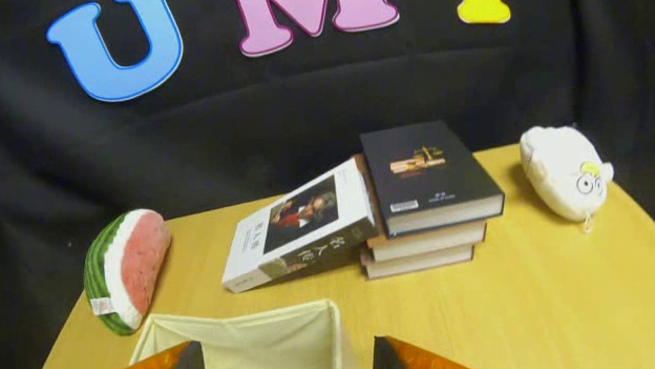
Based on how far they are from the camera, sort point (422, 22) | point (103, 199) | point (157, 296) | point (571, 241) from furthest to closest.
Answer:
point (103, 199), point (422, 22), point (157, 296), point (571, 241)

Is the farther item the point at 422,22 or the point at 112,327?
the point at 422,22

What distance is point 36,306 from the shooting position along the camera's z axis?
0.689 m

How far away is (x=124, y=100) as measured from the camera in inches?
26.08

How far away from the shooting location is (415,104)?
2.529ft

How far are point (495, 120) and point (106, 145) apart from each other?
3.232ft

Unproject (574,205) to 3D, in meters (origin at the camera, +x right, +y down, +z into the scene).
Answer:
(0.398, 0.027, 0.446)

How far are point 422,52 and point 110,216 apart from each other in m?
0.926

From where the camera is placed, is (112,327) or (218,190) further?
(218,190)

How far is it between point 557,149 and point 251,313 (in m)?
0.587

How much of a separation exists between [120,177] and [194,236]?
0.893ft

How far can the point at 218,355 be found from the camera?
1.015ft

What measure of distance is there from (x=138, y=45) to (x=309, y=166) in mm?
511

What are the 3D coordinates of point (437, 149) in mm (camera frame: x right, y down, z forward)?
(186, -69, 561)

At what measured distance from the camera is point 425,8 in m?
0.657

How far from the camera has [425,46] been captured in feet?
2.307

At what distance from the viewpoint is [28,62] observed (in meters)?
0.548

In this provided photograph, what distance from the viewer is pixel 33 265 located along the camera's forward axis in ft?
2.448

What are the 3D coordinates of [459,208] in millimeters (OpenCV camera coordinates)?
(172, 33, 424)

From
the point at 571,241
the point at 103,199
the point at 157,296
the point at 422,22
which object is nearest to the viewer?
the point at 571,241

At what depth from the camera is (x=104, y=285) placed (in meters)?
0.466

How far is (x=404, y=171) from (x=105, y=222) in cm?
80.0

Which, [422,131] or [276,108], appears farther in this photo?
[276,108]
